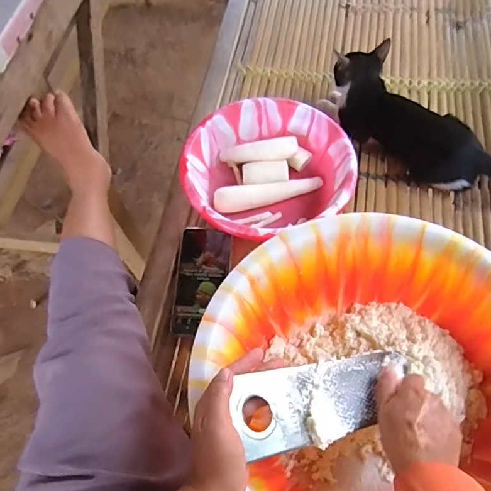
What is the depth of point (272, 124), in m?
0.628
